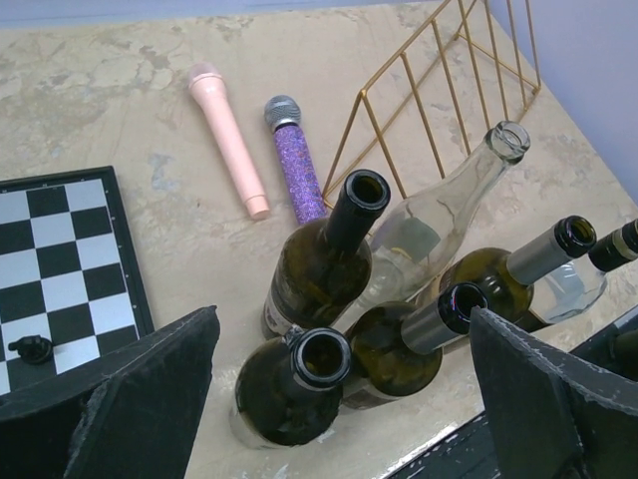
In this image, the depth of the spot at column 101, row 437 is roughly 3in.
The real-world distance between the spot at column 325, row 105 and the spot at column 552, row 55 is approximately 20in.
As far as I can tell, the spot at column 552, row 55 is 32in from the camera.
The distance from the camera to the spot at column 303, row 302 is 13in.
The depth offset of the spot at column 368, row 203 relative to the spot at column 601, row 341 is -13in.
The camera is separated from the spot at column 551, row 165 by 29in.
